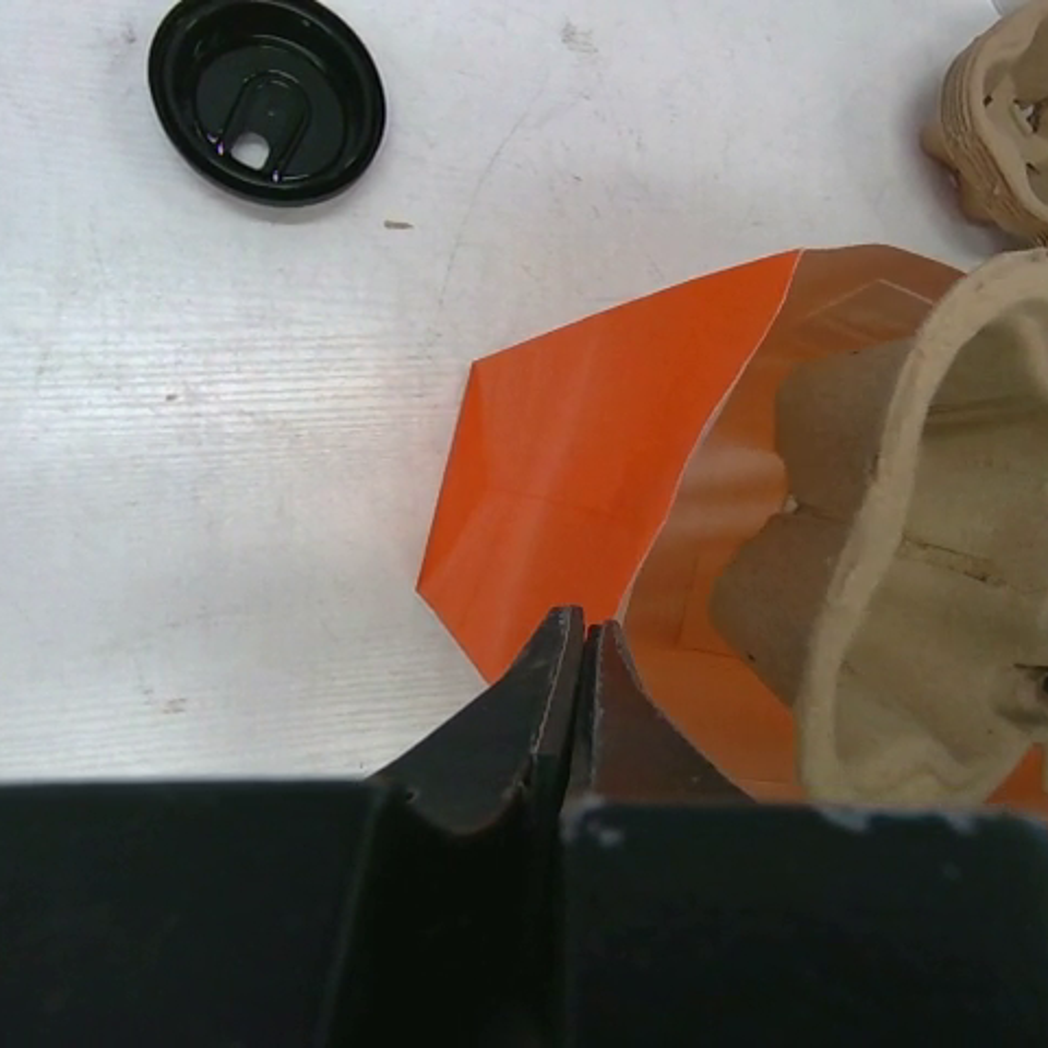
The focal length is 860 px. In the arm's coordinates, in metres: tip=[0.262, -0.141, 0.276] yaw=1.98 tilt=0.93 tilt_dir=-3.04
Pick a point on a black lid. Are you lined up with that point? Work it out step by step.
Black lid: pixel (265, 86)
Going straight down, the gripper lands at: (394, 561)
Gap right in the image ≈ -0.057 m
Gap up in the image ≈ 0.201 m
Image right, in the arm's axes = (cos(yaw), sin(yaw)) = (cos(1.98), sin(1.98)) = (-0.398, 0.917)
Image up, in the arm's axes = (-sin(yaw), cos(yaw)) = (-0.917, -0.398)
Move = gap right × image right + gap up × image up = -0.057 × (-0.398, 0.917) + 0.201 × (-0.917, -0.398) = (-0.162, -0.132) m
New position = tip + move = (0.262, -0.141) + (-0.162, -0.132) = (0.100, -0.273) m
Length of the move = √((-0.162)² + (-0.132)²) = 0.209 m
Lined up (within 0.02 m)? 0.209 ≥ 0.02, so no
